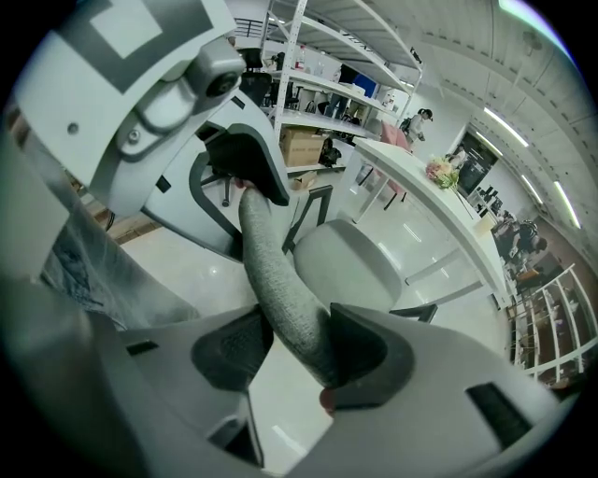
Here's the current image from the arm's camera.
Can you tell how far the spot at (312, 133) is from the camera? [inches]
Roughly 47.2 inches.

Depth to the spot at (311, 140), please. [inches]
48.8 inches from the camera.

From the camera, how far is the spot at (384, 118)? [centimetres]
Close to 178.3 centimetres.

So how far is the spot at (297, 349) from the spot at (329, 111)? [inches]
Best guess: 185.6 inches.

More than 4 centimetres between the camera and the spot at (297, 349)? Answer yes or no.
Yes.

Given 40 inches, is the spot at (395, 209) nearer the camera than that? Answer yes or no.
No.

